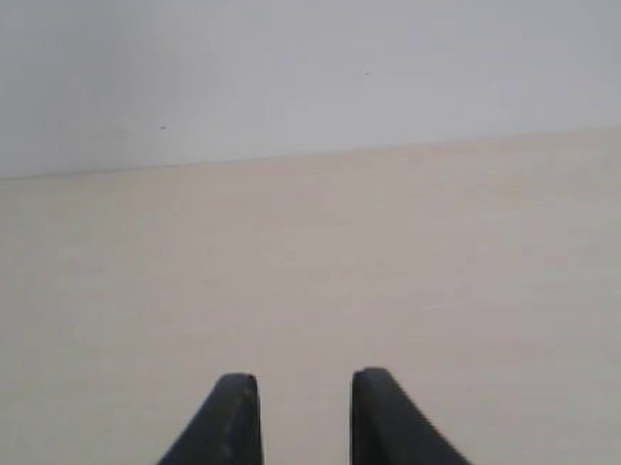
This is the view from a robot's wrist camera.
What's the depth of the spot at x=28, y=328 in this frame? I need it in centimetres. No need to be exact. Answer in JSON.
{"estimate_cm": 49}
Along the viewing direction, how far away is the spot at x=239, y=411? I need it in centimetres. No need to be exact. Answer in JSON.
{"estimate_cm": 10}
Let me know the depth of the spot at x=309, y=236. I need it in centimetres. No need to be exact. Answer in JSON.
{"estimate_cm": 59}
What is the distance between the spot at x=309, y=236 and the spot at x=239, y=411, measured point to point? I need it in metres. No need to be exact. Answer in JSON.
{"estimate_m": 0.49}
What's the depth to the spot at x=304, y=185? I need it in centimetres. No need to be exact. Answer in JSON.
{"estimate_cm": 68}
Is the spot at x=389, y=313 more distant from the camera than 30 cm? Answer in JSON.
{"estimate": true}
